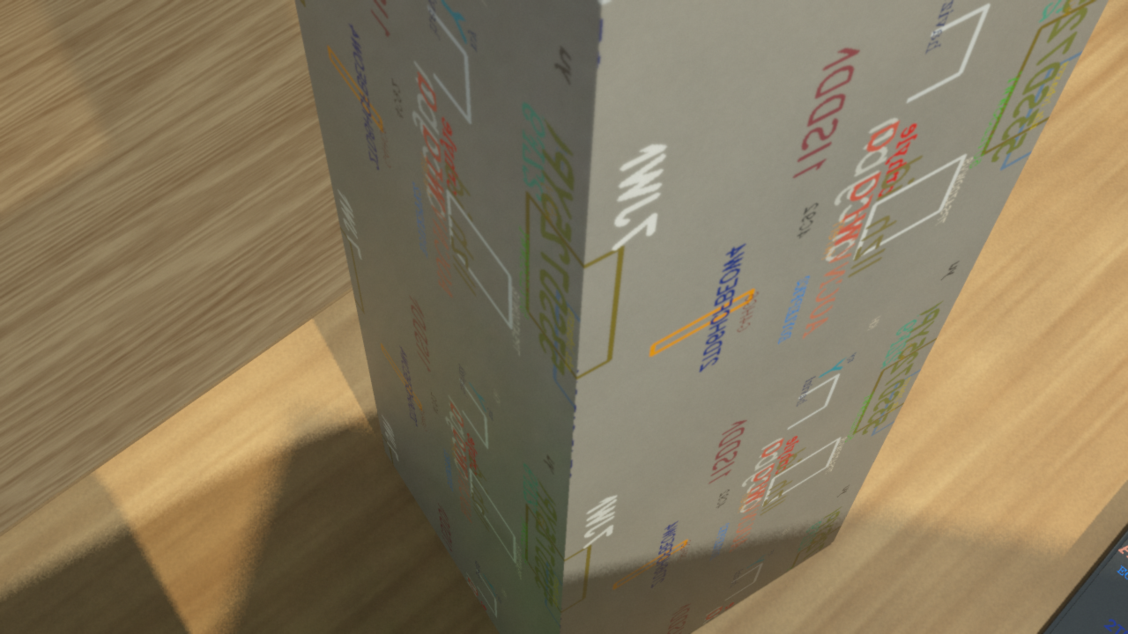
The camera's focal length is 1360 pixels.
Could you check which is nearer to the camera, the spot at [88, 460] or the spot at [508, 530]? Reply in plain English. Of the spot at [88, 460] and the spot at [508, 530], nearest the camera position is the spot at [508, 530].
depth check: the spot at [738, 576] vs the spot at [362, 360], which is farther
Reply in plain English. Comparing the spot at [362, 360] and the spot at [738, 576], the more distant object is the spot at [362, 360].
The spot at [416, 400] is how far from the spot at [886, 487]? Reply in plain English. As the crow flies, the spot at [886, 487] to the spot at [416, 400] is 12.5 centimeters.
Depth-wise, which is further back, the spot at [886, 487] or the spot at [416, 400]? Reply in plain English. Of the spot at [886, 487] and the spot at [416, 400], the camera is farther from the spot at [886, 487].
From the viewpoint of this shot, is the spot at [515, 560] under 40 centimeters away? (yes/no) Yes.
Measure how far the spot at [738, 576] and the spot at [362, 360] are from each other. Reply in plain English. Measured in 3D, the distance from the spot at [738, 576] to the spot at [362, 360] is 10.9 centimeters.
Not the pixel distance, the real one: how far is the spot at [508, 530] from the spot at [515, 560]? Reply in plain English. In the real scene, the spot at [508, 530] and the spot at [515, 560] are separated by 1.0 centimeters, point to point.
